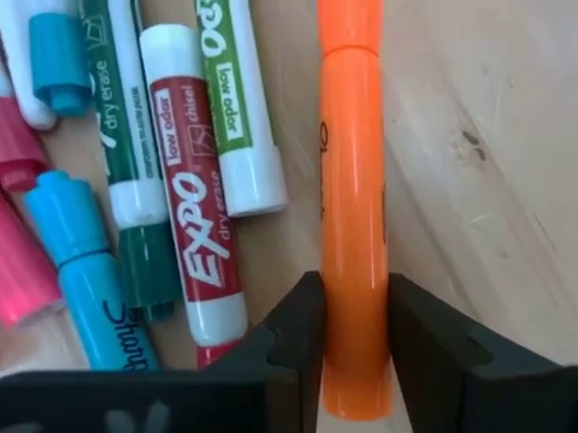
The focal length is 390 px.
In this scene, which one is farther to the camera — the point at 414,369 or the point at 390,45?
the point at 390,45

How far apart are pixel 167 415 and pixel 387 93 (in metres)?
0.110

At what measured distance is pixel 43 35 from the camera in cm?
12.2

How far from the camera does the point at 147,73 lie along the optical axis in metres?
0.117

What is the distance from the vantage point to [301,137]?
0.125 m

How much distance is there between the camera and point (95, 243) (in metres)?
0.121

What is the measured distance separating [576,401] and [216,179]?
0.097 meters

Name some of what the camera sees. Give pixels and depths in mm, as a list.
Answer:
- orange marker (351, 181): 94 mm

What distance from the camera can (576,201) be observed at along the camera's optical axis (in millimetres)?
111

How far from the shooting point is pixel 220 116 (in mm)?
112

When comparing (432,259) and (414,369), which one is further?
(432,259)

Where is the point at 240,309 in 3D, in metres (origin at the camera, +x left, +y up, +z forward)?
(0.014, -0.027, 0.114)

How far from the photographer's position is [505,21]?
4.56 inches

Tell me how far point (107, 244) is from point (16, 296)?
3.0 centimetres

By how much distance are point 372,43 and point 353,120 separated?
0.075ft

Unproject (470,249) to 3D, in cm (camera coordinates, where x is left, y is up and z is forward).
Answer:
(-5.6, -1.0, 11.6)

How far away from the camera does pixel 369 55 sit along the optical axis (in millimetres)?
100

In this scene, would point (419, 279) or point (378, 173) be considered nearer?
point (378, 173)
